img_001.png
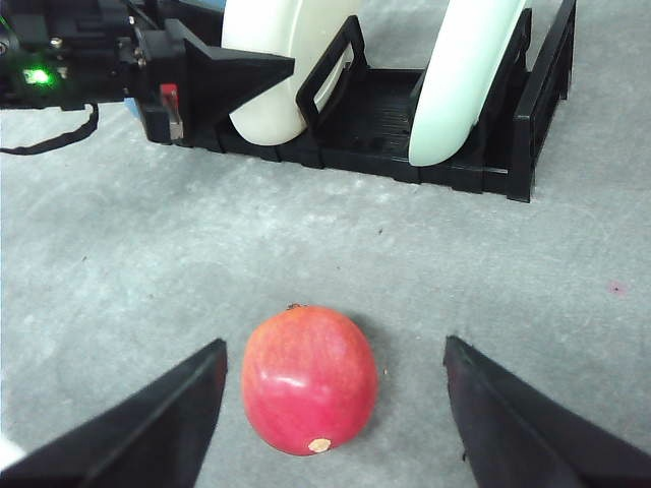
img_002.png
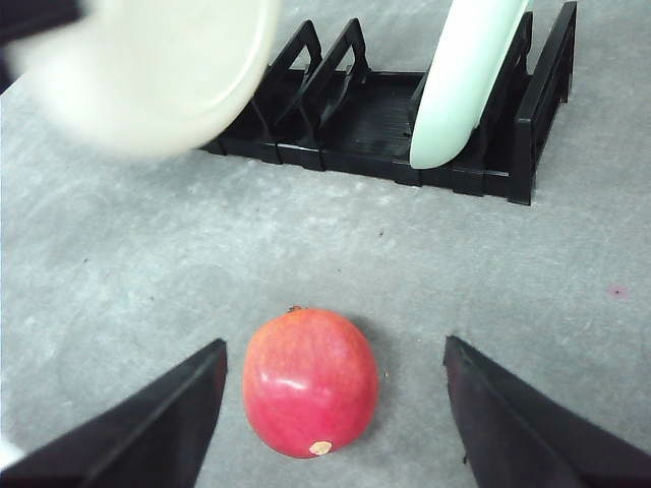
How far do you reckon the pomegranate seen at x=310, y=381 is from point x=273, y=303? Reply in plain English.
Close to 12.6 cm.
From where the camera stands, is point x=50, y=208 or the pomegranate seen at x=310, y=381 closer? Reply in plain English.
Pretty sure it's the pomegranate seen at x=310, y=381.
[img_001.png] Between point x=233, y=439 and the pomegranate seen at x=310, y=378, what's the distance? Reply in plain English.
Around 10.6 cm, point to point.
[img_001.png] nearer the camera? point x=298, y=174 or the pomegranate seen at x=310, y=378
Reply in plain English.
It's the pomegranate seen at x=310, y=378.
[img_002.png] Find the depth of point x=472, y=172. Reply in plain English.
It's roughly 32.5 cm from the lens.
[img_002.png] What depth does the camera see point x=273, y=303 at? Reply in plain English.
34.7 cm.
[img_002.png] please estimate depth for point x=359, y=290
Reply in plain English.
32.8 cm.
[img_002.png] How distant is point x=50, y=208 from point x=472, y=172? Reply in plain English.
I get 46.3 cm.
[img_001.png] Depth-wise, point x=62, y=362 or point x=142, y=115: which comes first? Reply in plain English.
Point x=142, y=115, by the look of it.
